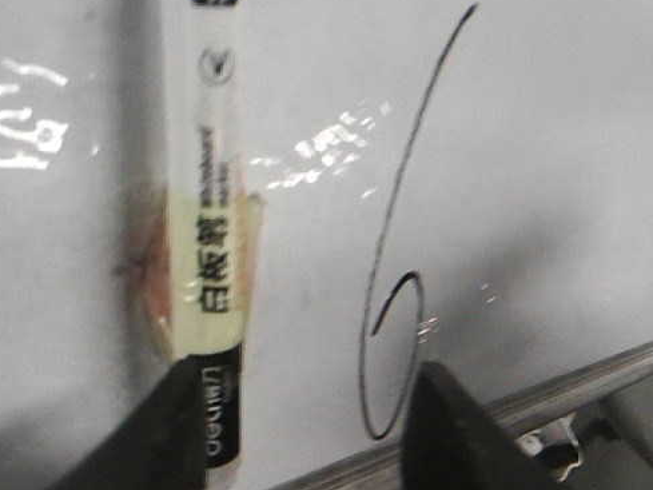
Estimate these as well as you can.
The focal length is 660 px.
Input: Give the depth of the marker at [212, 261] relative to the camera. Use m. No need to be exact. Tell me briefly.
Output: From the viewpoint of this photo, the marker at [212, 261] is 0.13 meters away.
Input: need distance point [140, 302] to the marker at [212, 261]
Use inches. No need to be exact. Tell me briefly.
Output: Measured in 3D, the distance from point [140, 302] to the marker at [212, 261] is 1 inch.
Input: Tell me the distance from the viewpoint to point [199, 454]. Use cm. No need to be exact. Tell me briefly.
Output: The distance from the camera to point [199, 454] is 10 centimeters.
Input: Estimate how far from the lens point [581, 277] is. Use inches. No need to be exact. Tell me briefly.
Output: Point [581, 277] has a depth from the camera of 11 inches.
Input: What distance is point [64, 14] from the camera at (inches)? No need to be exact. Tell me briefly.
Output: The estimated depth of point [64, 14] from the camera is 5 inches.
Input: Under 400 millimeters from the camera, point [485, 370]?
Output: Yep
